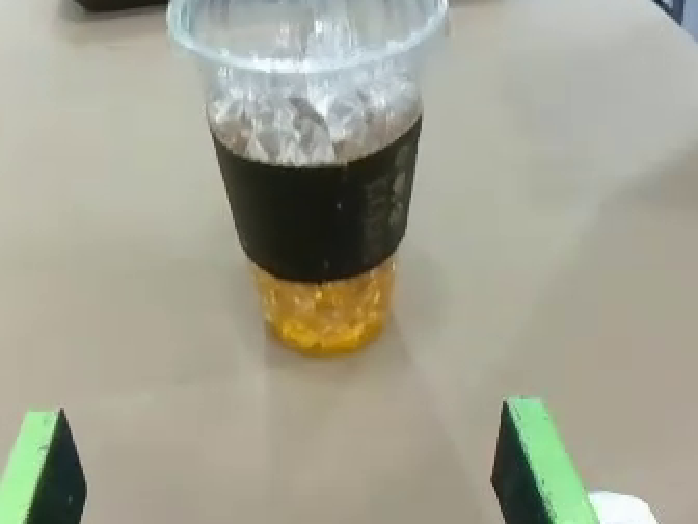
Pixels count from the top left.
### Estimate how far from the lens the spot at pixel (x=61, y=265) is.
About 13.9 in from the camera.

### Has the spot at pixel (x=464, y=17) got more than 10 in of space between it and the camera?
Yes

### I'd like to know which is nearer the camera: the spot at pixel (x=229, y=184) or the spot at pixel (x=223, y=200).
The spot at pixel (x=229, y=184), it seems.

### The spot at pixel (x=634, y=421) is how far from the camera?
It's roughly 11.3 in from the lens.

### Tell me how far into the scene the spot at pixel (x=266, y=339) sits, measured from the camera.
Looks like 12.7 in.

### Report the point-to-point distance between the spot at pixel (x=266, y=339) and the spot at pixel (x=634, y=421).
It's about 6.2 in.

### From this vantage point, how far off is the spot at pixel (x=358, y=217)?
Approximately 9.9 in.

